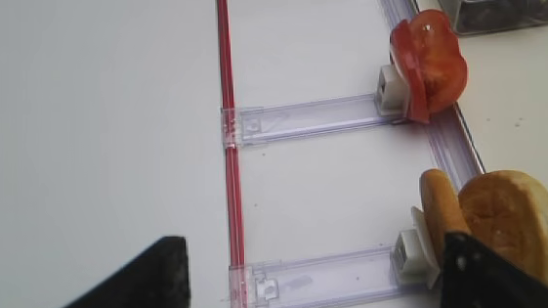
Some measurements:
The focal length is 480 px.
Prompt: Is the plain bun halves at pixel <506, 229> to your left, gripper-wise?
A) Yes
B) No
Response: B

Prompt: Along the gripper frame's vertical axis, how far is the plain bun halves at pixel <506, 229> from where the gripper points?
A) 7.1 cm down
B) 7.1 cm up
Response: A

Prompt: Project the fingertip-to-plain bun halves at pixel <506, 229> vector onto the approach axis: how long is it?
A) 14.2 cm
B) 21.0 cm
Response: A

